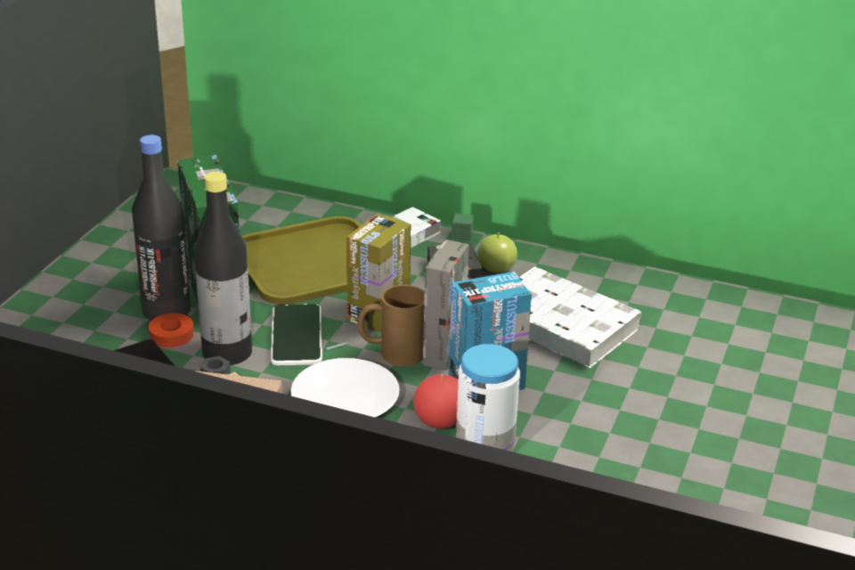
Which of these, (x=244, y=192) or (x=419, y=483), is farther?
(x=244, y=192)

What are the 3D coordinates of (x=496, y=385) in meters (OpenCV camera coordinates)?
(0.091, 0.133, 1.834)

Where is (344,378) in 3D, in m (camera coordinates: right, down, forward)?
(-0.123, 0.138, 2.053)

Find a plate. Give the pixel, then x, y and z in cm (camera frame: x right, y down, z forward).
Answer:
[348,386], at (-11.6, 14.9, 204.1)

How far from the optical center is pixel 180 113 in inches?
173.10

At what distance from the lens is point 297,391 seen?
2.002 metres

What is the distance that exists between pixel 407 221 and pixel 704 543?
4.498 feet

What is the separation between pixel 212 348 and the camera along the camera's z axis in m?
2.073

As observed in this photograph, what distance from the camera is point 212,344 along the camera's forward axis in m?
2.068

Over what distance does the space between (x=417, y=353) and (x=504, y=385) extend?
28.1 centimetres

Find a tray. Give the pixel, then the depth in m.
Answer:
[299,260], 2.342 m

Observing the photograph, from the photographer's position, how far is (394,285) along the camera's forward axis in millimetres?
2164

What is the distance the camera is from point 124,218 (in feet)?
8.058

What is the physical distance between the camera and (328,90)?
2572 mm

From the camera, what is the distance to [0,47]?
2.074m

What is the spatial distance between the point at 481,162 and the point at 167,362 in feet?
2.453

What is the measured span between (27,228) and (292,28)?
0.625 meters

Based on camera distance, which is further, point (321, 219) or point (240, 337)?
point (321, 219)

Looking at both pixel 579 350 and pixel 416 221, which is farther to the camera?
pixel 416 221
